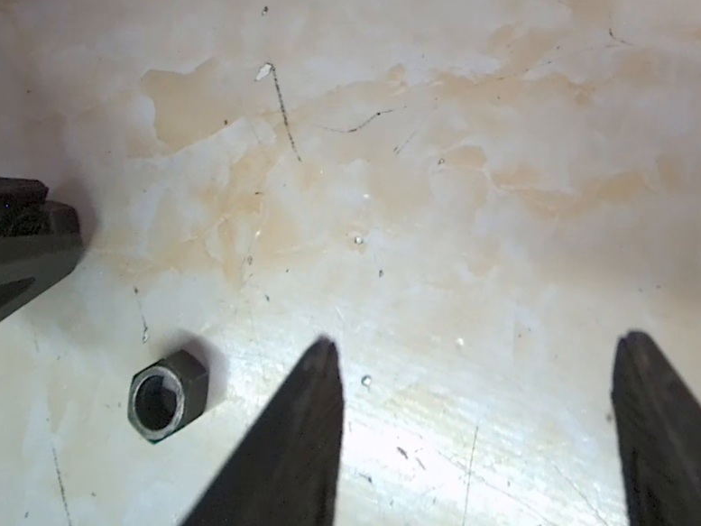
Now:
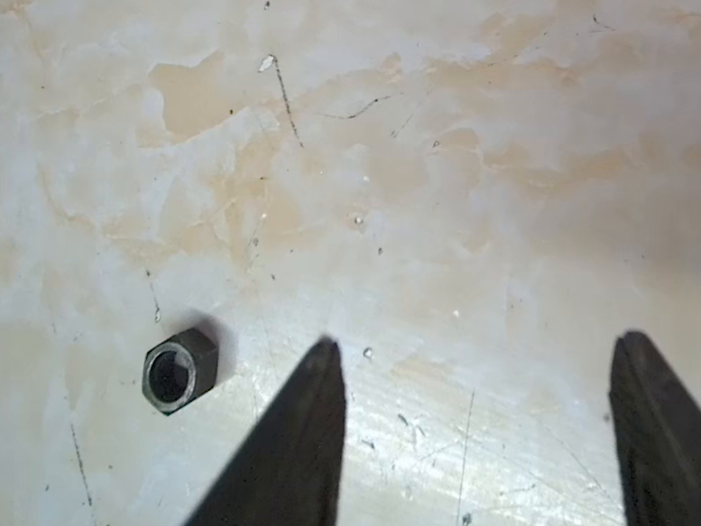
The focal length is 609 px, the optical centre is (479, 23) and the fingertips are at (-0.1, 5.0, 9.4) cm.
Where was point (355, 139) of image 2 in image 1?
[355, 154]
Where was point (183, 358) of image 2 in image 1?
[172, 382]
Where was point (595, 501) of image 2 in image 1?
out of view
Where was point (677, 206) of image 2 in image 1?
[695, 233]
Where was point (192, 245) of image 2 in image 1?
[183, 262]
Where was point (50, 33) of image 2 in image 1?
[36, 35]
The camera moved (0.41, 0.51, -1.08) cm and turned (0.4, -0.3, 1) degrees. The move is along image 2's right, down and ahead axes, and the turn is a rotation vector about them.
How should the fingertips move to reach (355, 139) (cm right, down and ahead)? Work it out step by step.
Same point in image 1: (355, 154)
Lens distortion: small
Corrected for the turn = (355, 154) rotated by (-0.4, 0.3, -1) degrees = (360, 160)
Disparity in y = 160 − 139 = 21 px
Pixels from centre = 160 − 23 = 137 px
Depth = (focal length × move down − pixels from centre × move ahead) ÷ disparity = (609 × 0.51 − 137 × (-1.08)) ÷ 21 = (310.59 − (-147.96)) ÷ 21 = 458.55 ÷ 21 = 21.8 cm
Right of the camera ≈ -4.5 cm
Down from the camera ≈ 3.9 cm
Offset = (right, down, depth) − fingertips = (-4.5, 3.9, 21.8) − (-0.1, 5.0, 9.4) = (-4.4, -1.1, 12.4) cm
Between the fingers? no
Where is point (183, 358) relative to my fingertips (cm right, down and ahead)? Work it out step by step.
Same point in image 1: (172, 382)
Lens distortion: small
Corrected for the turn = (172, 382) rotated by (-0.4, 0.3, -1) degrees = (181, 392)
Disparity in y = 392 − 358 = 34 px
Pixels from centre = 392 − 23 = 369 px
Depth = (focal length × move down − pixels from centre × move ahead) ÷ disparity = (609 × 0.51 − 369 × (-1.08)) ÷ 34 = (310.59 − (-398.52)) ÷ 34 = 709.11 ÷ 34 = 20.9 cm
Right of the camera ≈ -10.1 cm
Down from the camera ≈ 10.8 cm
Offset = (right, down, depth) − fingertips = (-10.1, 10.8, 20.9) − (-0.1, 5.0, 9.4) = (-10.0, 5.8, 11.5) cm
Between the fingers? no
